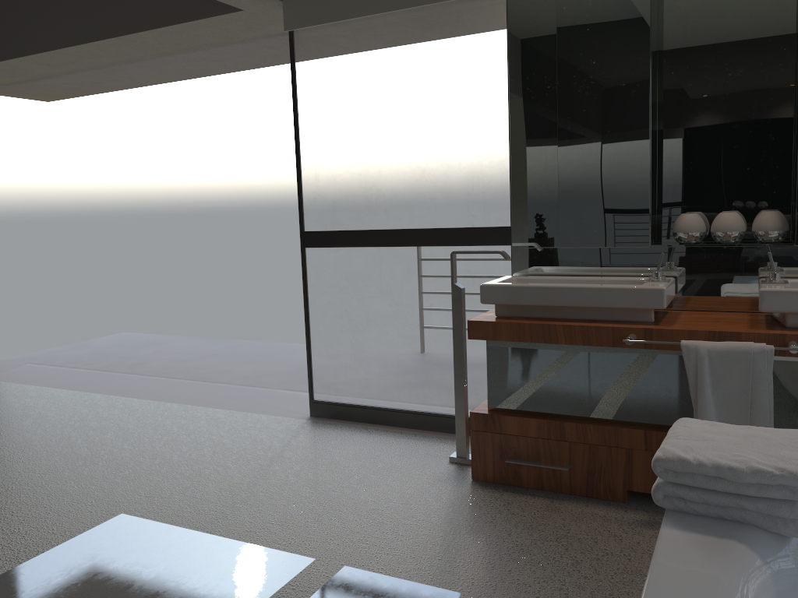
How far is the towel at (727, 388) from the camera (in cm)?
242.7
